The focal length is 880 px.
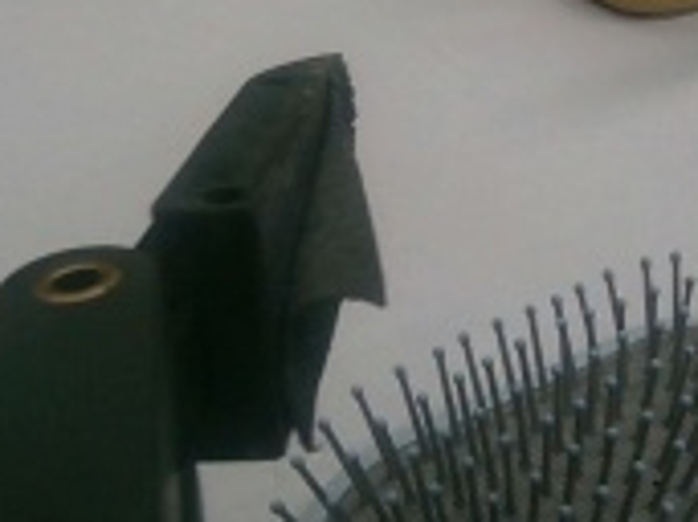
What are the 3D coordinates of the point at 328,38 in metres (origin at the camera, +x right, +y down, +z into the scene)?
(-0.006, -0.072, 0.286)

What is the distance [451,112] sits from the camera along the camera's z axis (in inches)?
10.07

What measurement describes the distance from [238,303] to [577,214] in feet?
0.520

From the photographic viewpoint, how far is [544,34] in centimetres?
28.8

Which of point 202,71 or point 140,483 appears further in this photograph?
point 202,71

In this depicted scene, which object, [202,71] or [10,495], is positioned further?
[202,71]

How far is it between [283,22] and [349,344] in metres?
0.139

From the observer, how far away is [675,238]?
21.5cm

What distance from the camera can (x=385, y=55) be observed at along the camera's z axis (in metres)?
0.278

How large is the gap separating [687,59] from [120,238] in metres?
0.185

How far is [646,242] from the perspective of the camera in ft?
0.704

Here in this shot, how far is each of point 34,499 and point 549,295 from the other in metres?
0.159

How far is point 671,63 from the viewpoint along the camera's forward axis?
0.902ft

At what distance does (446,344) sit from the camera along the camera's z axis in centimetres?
19.4

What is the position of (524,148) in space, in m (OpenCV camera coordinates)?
(0.049, -0.032, 0.243)

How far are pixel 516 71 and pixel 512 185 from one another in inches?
2.25

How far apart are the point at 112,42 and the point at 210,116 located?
1.98 inches

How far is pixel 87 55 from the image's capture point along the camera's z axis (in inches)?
10.98

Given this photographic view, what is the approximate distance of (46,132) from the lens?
0.251 m

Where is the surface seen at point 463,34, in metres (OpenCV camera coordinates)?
(0.038, -0.076, 0.287)
